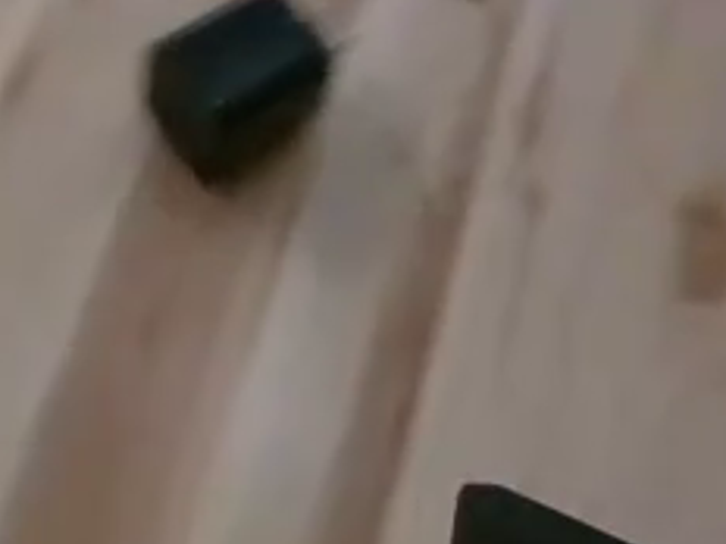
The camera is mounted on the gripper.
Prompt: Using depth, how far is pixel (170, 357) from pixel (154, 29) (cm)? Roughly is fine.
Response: 10

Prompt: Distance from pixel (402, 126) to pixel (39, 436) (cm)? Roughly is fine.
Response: 13

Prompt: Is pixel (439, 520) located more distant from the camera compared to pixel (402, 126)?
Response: No

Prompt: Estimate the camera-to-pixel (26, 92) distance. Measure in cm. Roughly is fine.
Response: 27

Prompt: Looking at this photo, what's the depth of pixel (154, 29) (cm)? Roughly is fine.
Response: 29

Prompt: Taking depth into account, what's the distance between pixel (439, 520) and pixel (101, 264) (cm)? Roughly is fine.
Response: 11

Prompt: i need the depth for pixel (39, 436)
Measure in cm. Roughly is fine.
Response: 23

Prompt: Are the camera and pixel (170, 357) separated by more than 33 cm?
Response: No

